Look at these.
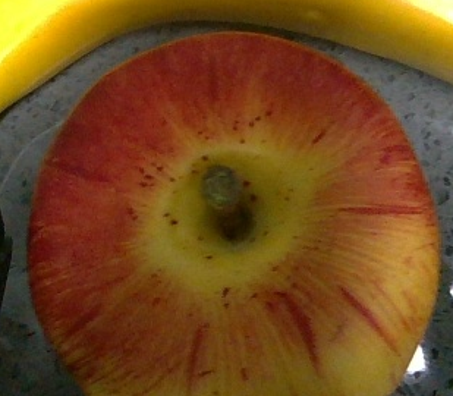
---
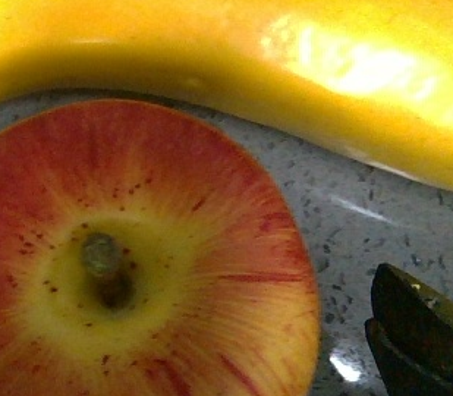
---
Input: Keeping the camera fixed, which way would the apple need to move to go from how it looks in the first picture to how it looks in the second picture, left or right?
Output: left
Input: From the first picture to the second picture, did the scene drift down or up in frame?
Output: down
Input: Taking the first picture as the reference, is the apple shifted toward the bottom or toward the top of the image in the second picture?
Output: toward the bottom
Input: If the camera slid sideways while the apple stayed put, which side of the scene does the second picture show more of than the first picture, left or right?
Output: right
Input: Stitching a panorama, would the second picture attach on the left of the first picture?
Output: no
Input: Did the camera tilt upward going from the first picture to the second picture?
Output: yes
